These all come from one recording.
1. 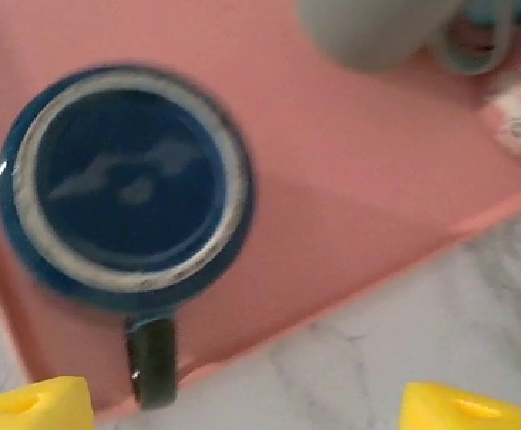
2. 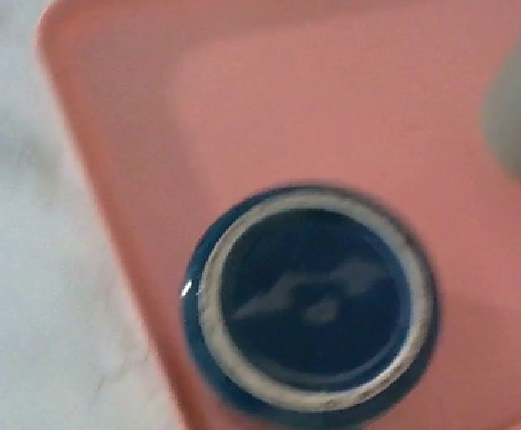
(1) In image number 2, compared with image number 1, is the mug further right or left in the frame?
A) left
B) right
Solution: B
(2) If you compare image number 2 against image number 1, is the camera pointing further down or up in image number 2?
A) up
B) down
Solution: A
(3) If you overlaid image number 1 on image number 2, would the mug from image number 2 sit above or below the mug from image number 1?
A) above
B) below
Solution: B
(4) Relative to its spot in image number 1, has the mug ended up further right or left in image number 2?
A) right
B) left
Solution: A
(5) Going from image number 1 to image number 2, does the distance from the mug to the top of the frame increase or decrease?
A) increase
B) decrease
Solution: A
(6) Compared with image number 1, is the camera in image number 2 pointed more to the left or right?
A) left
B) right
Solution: A
